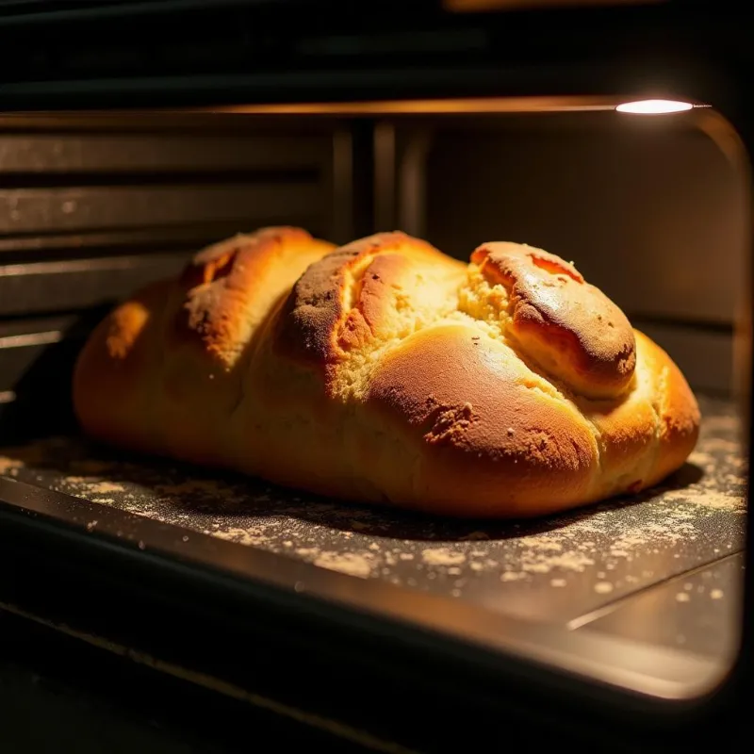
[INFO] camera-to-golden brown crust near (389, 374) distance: 81 cm
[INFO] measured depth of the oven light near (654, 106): 75 cm
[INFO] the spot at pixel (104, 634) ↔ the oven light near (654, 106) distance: 32 cm
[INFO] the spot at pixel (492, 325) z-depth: 83 cm
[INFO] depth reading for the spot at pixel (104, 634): 76 cm
